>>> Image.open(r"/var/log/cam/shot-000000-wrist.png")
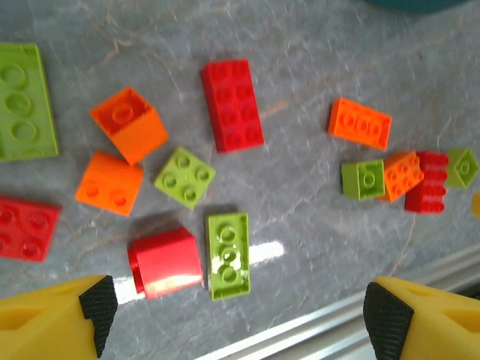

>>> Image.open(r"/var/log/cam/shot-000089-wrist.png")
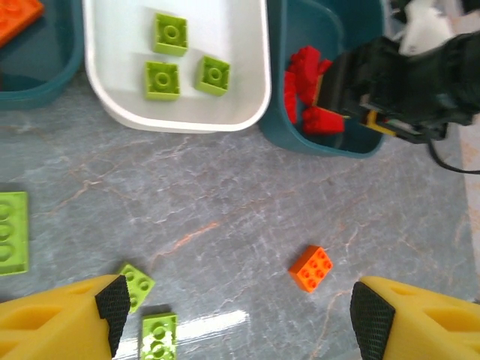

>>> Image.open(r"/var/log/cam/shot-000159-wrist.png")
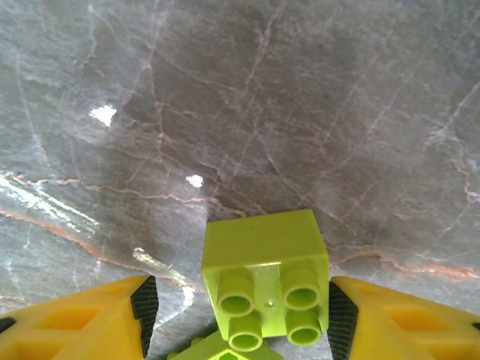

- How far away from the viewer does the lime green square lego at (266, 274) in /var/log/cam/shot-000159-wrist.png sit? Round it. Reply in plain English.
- The lime green square lego at (266, 274) in /var/log/cam/shot-000159-wrist.png is at a depth of 7 cm.
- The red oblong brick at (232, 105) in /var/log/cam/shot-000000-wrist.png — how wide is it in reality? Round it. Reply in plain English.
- The real-world width of the red oblong brick at (232, 105) in /var/log/cam/shot-000000-wrist.png is close to 4 cm.
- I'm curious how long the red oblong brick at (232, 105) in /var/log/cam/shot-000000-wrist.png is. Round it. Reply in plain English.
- The longest side of the red oblong brick at (232, 105) in /var/log/cam/shot-000000-wrist.png is approximately 6 cm.
